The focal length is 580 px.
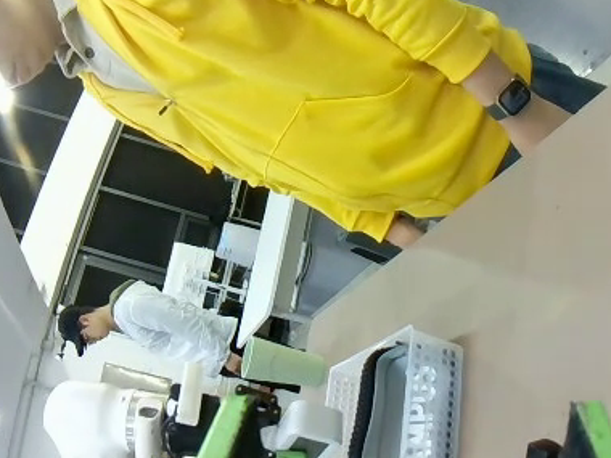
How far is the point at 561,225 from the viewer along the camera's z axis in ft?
1.734

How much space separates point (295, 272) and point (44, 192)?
11.892 feet

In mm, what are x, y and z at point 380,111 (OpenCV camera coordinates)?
(96, -153, 742)

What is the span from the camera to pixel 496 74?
649 millimetres

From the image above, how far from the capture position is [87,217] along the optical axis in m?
5.488

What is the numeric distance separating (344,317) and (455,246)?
42.8cm

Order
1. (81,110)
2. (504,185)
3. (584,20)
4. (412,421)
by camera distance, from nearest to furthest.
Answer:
(412,421) < (504,185) < (584,20) < (81,110)

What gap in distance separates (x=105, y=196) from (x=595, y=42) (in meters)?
4.871

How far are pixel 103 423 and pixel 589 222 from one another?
2.048 feet

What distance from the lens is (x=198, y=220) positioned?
5.976 meters

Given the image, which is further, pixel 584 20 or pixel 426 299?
pixel 584 20

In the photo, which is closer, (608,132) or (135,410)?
(608,132)

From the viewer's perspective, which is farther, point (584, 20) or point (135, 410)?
point (584, 20)

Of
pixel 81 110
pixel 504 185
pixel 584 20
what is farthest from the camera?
pixel 81 110

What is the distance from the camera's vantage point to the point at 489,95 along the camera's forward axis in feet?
2.167

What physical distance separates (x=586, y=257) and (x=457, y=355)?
21.7cm

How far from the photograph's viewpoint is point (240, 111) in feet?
2.491

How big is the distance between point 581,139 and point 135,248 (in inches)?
215.89

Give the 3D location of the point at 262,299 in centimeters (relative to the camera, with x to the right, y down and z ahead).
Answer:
(-16.7, 27.2, 223.0)

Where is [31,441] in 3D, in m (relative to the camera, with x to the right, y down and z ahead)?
(-2.451, 1.826, 4.493)

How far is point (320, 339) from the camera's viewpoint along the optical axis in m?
1.255

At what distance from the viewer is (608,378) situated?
1.348 feet

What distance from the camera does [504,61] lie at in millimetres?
658
